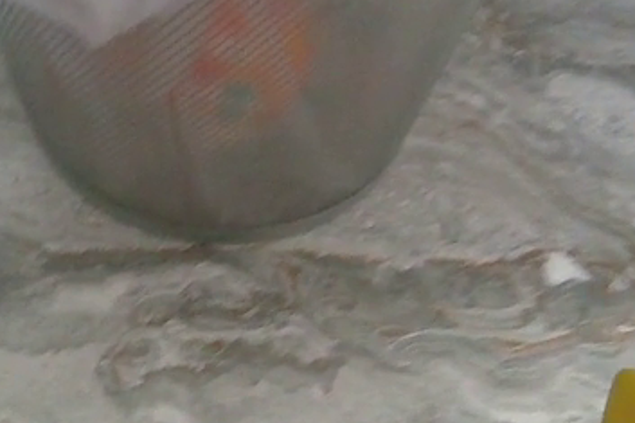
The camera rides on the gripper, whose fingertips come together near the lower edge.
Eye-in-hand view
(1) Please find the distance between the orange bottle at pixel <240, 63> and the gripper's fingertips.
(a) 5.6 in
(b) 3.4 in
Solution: a
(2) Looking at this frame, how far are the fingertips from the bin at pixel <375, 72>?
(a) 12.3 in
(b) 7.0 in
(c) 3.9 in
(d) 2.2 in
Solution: b
